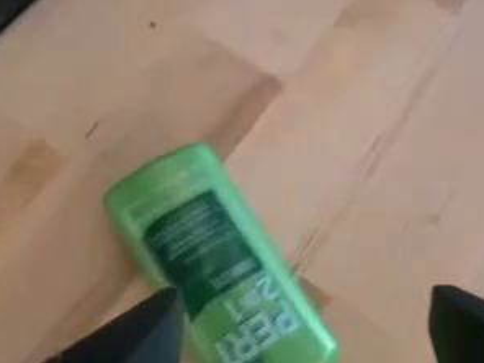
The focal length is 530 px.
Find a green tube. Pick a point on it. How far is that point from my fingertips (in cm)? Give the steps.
Where the fingertips would meet: at (318, 306), depth ≈ 10.9 cm
Green tube: at (201, 247), depth ≈ 15.2 cm
Forward = object depth - fingertip depth = 15.2 - 10.9 = 4.3 cm
Right of the fingertips ≈ -2.9 cm
Down from the fingertips ≈ -0.9 cm
Straight-line distance = √(forward² + right² + down²) = √(4.3² + (-2.9)² + (-0.9)²) = 5.3 cm
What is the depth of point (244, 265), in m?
0.152
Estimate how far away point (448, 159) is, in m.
0.197
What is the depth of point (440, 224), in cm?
18.9
